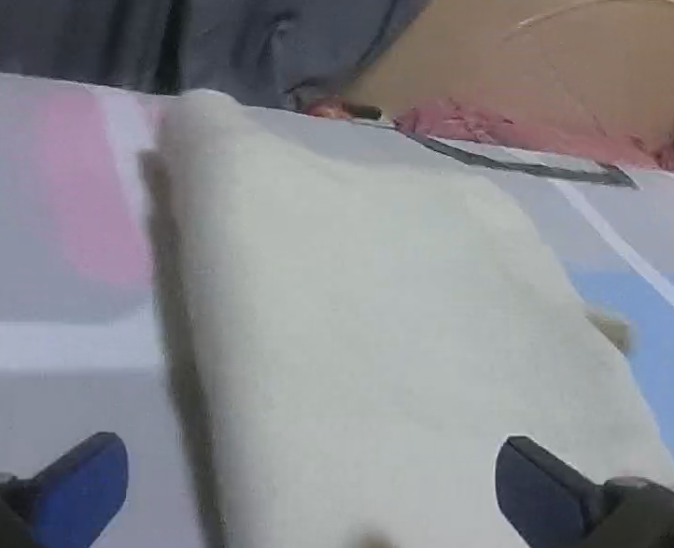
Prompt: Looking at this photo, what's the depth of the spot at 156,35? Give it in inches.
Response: 45.4 in

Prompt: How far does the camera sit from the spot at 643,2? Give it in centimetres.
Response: 151.3 cm

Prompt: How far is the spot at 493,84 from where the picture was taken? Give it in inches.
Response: 60.3 in

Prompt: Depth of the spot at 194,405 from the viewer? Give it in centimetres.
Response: 21.9 cm

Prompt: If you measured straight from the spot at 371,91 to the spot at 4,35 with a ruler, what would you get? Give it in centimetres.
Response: 75.3 cm

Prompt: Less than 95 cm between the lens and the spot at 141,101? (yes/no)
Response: yes

